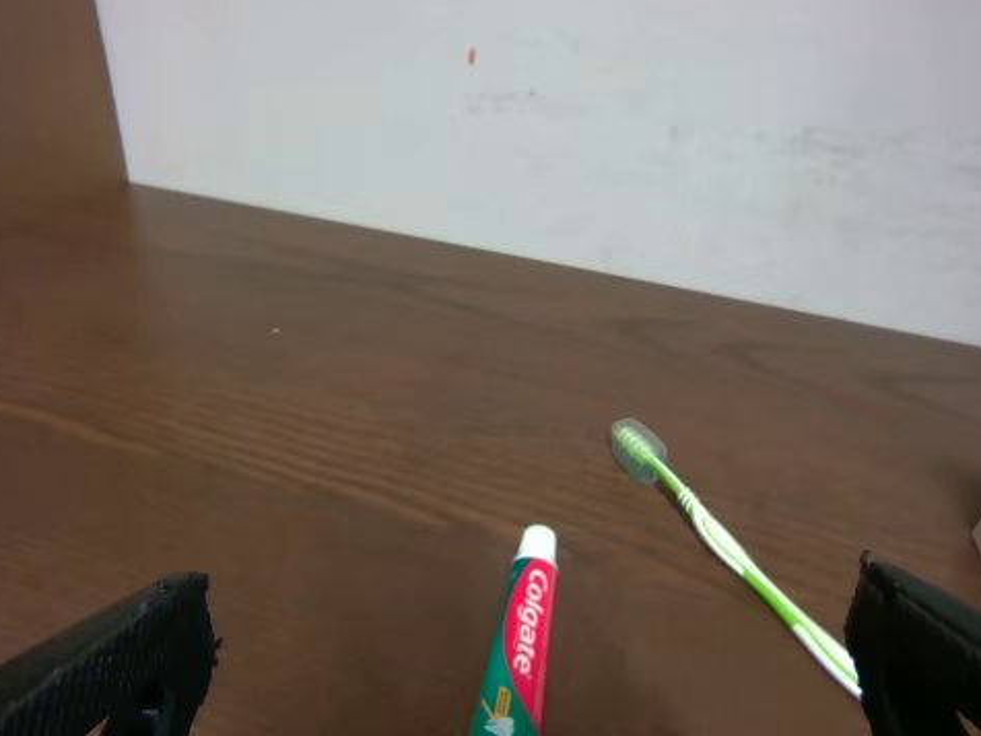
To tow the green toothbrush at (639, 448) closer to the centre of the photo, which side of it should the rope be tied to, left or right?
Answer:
Left
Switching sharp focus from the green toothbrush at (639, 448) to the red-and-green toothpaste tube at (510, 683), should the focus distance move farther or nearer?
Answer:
Nearer
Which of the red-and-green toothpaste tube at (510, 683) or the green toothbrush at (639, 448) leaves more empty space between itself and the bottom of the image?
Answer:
The green toothbrush
